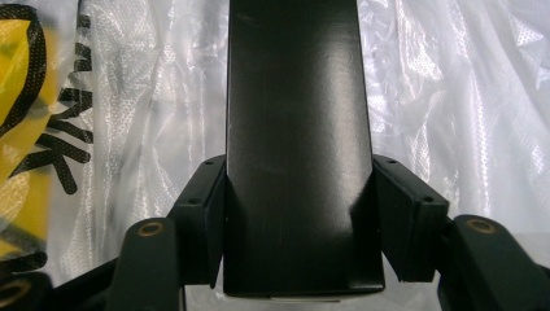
**Question:** Distance from camera to the spot at (506, 214): does it exceed 9.2 cm?
**Answer:** Yes

**Question:** Distance from camera to the spot at (476, 130): does it exceed 5.9 cm?
**Answer:** Yes

**Question:** Distance from camera to the spot at (114, 187): does it exceed 10 cm?
**Answer:** Yes

**Question:** Distance from camera to the spot at (439, 71): does it exceed 10 cm?
**Answer:** Yes

**Question:** Distance from camera to the spot at (385, 82): does it exceed 40 cm?
**Answer:** No

**Question:** Distance from camera to the spot at (501, 100): does it exceed 6.4 cm?
**Answer:** Yes

